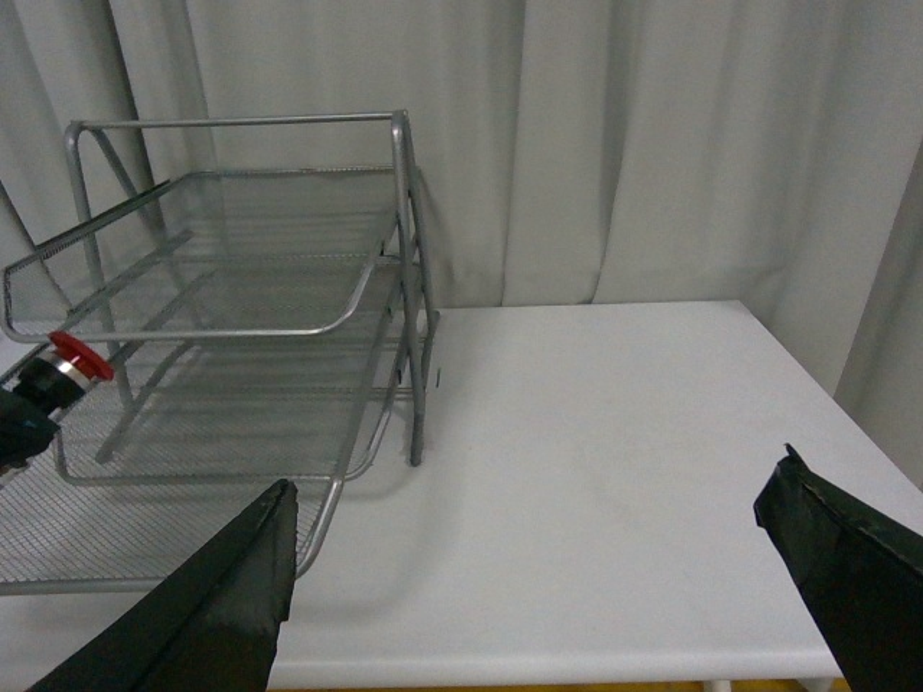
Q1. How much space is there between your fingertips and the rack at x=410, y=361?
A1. 43.0 cm

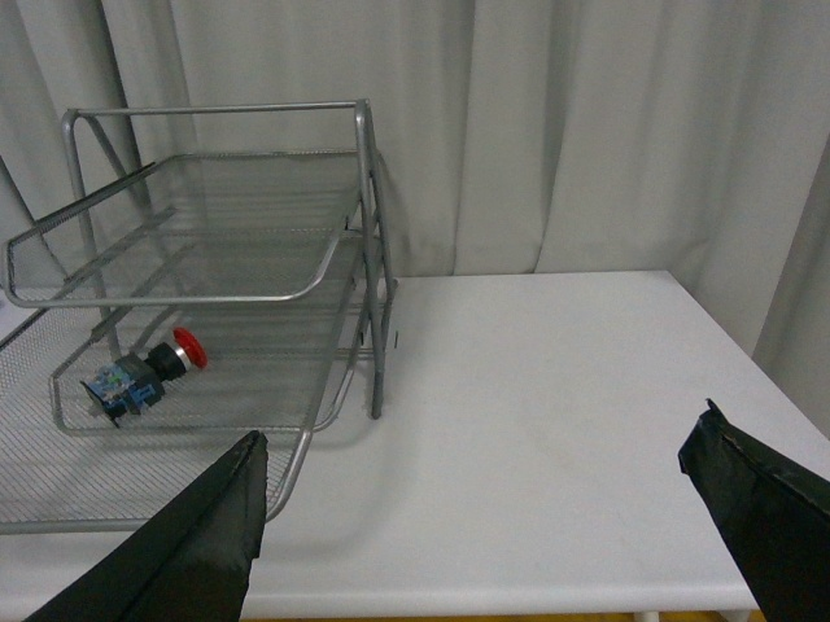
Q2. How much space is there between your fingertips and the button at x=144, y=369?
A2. 34.2 cm

